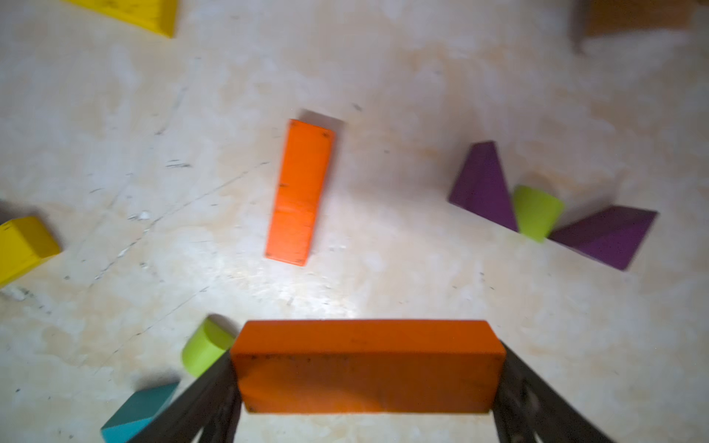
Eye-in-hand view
After a 90-degree counterclockwise rotation of the image, is the orange bar positioned above or below the lime stub?
=> Below
Would a right-to-left scan of this photo reach the orange bar before the lime stub?
=> No
In a depth map coloured red for near and blue for far, would the lime stub be redder than the orange bar?
=> No
If the lime stub gets picked up only if it is not farther from the camera than the orange bar, does the lime stub get picked up?
=> No
In a NumPy image array indexed as img[row, col] with row 0 at the top, is the row index of the lime stub smaller than that of the orange bar?
=> Yes
